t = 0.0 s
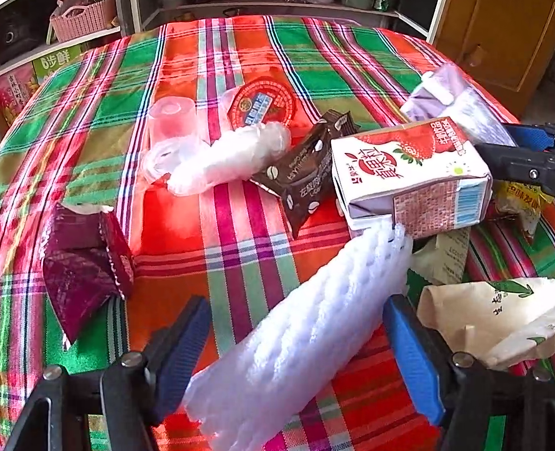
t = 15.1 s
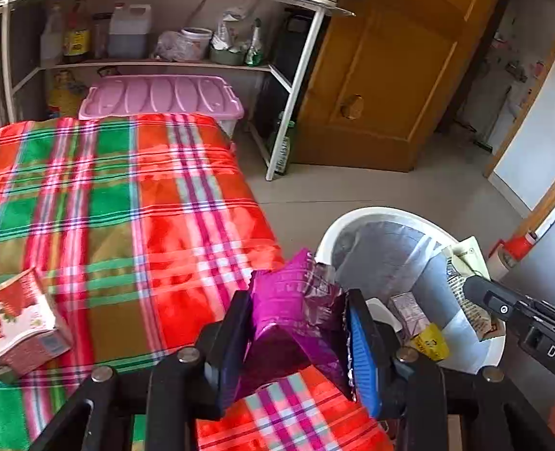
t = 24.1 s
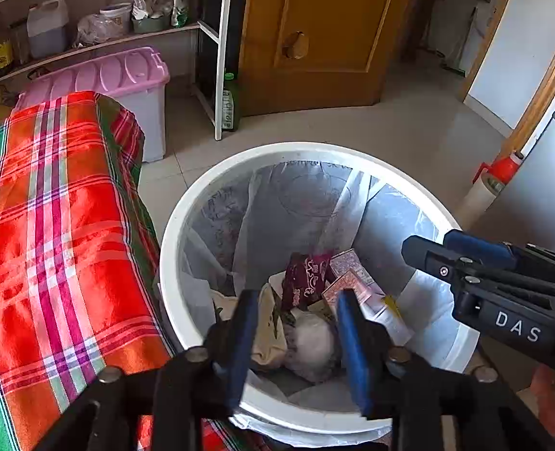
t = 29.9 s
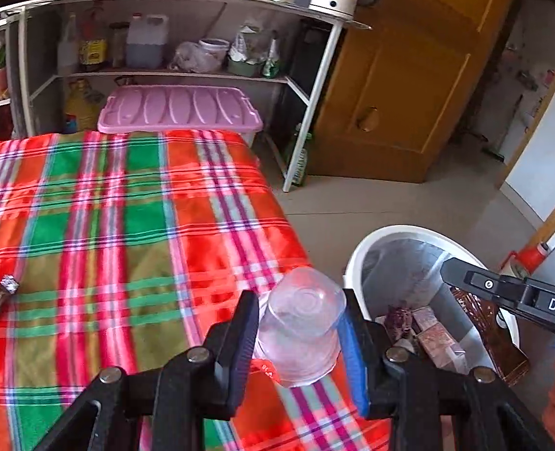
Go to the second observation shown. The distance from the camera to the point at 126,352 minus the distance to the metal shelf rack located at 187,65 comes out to -819 mm.
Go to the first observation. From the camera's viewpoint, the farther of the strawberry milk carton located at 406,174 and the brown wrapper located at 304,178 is the brown wrapper.
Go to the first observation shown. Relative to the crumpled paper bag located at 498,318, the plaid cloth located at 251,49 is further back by 180 mm.
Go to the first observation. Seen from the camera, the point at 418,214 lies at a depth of 122 mm.
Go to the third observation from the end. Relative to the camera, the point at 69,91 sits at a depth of 895 mm.
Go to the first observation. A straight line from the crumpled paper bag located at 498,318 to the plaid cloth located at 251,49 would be 330 mm long.
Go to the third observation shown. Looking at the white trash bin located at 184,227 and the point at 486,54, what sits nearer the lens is the white trash bin located at 184,227.
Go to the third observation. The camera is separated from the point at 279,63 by 1069 mm.
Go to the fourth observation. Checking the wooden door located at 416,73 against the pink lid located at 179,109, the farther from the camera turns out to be the wooden door.
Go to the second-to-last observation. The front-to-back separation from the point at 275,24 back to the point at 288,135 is 243 mm.
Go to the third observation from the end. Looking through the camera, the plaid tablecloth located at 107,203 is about 256 mm away.
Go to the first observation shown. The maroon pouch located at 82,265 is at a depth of 101 mm.
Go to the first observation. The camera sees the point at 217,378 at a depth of 83 mm.
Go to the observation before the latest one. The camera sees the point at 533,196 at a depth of 445 mm.
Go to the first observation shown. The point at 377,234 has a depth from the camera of 119 mm.
